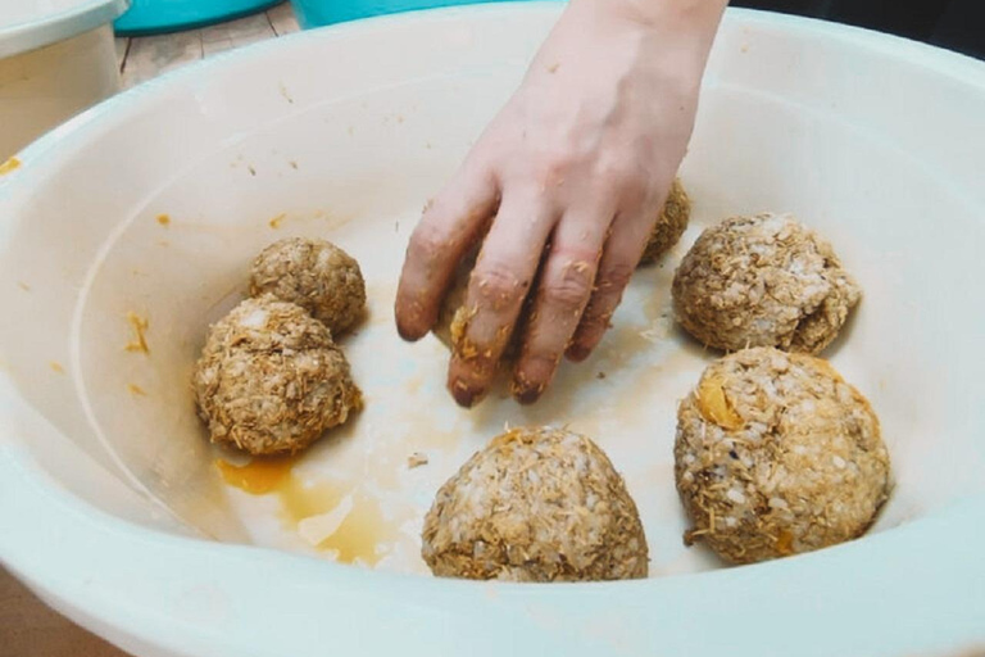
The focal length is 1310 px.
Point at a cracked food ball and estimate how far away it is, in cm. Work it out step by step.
Location: (535, 515)
Opposite edges: (427, 515), (638, 515)
Apparent size = 638 − 427 = 211 px
Real size ≈ 7.0 cm
Distance from the camera = focal length × real size ÷ apparent size = 1310 × 7.0 ÷ 211 = 43.5 cm
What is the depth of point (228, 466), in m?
0.536
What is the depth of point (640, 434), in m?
0.549
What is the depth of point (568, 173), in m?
0.463
